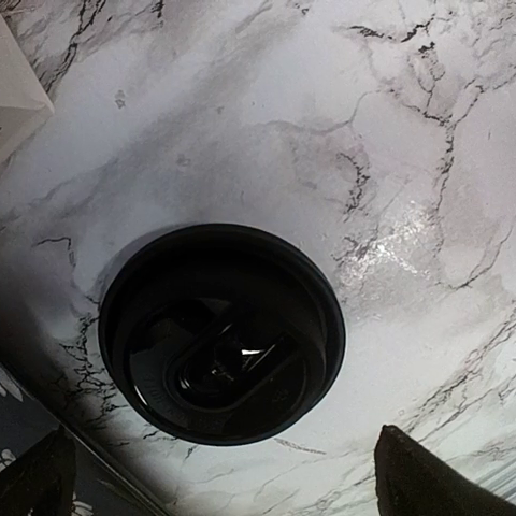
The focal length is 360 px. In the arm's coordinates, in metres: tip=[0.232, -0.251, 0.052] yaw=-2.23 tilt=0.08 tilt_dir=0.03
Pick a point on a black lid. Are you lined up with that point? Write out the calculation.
Black lid: pixel (221, 332)
Where the gripper would land: (227, 394)
Offset right in the image ~ -0.001 m
Offset up in the image ~ 0.024 m
Image right, in the arm's axes = (cos(yaw), sin(yaw)) = (cos(-2.23), sin(-2.23)) = (-0.612, -0.790)
Image up, in the arm's axes = (-sin(yaw), cos(yaw)) = (0.790, -0.612)
Move = offset right * image right + offset up * image up = -0.001 * (-0.612, -0.790) + 0.024 * (0.790, -0.612) = (0.020, -0.014) m
Target = tip + move = (0.232, -0.251) + (0.020, -0.014) = (0.252, -0.265) m
Length of the move = sqrt(0.020**2 + (-0.014)**2) = 0.024 m
Lined up (within 0.02 m)? 0.024 >= 0.02, so no
